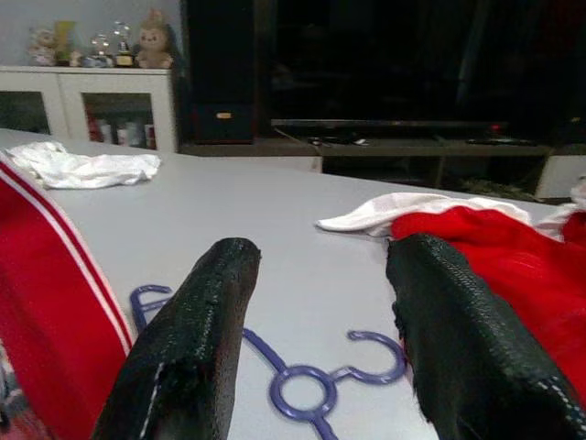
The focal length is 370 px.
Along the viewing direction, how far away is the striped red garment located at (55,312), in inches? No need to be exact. 7in
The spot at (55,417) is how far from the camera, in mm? 161mm
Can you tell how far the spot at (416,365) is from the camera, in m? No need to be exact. 0.08m
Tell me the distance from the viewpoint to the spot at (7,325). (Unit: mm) 180mm
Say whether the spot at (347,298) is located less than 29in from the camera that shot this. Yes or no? yes
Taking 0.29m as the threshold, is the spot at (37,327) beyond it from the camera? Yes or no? no
